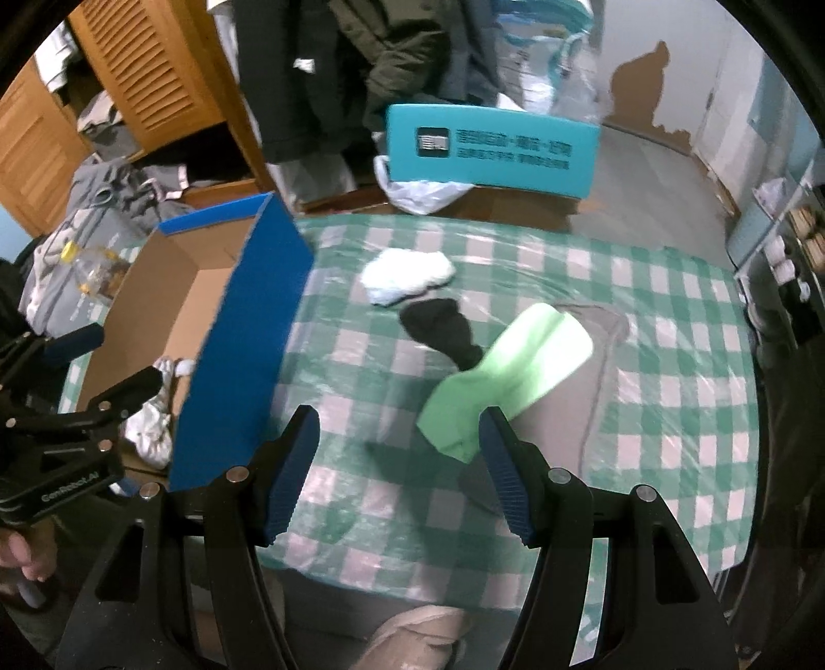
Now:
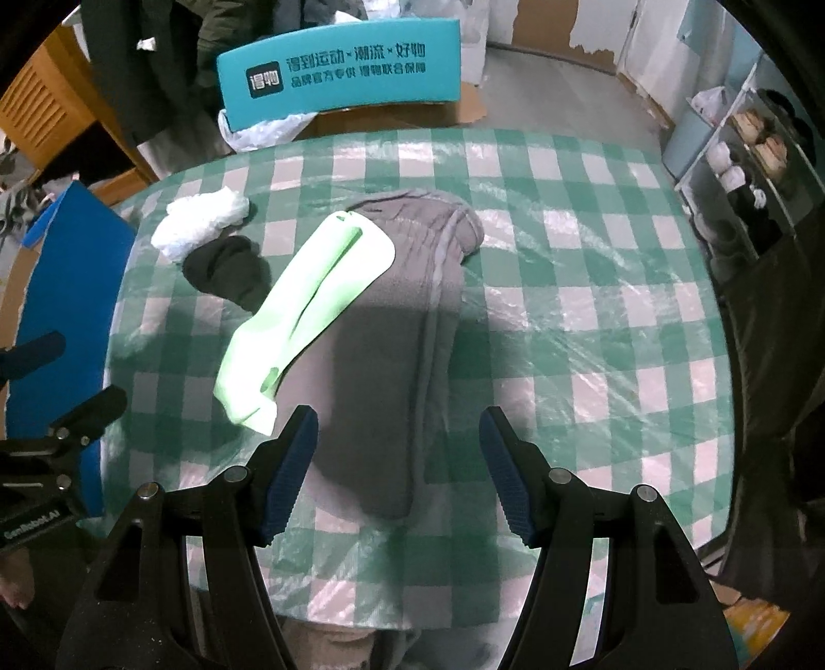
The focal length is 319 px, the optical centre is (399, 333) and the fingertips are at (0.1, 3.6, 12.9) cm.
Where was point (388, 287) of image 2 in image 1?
[584, 369]
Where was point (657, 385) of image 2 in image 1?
[711, 448]
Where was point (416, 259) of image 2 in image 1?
[598, 352]
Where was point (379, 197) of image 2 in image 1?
[579, 303]
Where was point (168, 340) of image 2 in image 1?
[365, 372]
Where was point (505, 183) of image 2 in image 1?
[634, 292]
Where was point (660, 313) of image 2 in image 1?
[718, 398]
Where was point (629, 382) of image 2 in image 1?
[694, 444]
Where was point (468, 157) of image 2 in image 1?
[612, 269]
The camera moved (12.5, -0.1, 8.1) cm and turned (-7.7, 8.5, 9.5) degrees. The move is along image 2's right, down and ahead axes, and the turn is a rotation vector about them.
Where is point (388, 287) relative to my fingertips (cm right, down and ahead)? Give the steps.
In image 1: (584, 369)
Lens distortion: too large to triangulate
Estimated depth ≈ 17.5 cm
Right of the camera = (x - centre x) * depth / focal length = (388 - 399) * 17.5 / 319 = -0.6 cm
Down from the camera = (y - centre y) * depth / focal length = (287 - 333) * 17.5 / 319 = -2.5 cm
From the fingertips = (right, down, depth) - fingertips = (-0.6, -2.5, 17.5) - (0.1, 3.6, 12.9) = (-0.7, -6.1, 4.6) cm
Between the fingers? no
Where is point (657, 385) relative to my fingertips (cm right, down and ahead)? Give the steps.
In image 1: (711, 448)
Lens distortion: too large to triangulate
Estimated depth ≈ 18.6 cm
Right of the camera ≈ 20.2 cm
Down from the camera ≈ 4.1 cm
From the fingertips = (right, down, depth) - fingertips = (20.2, 4.1, 18.6) - (0.1, 3.6, 12.9) = (20.1, 0.5, 5.7) cm
Between the fingers? no
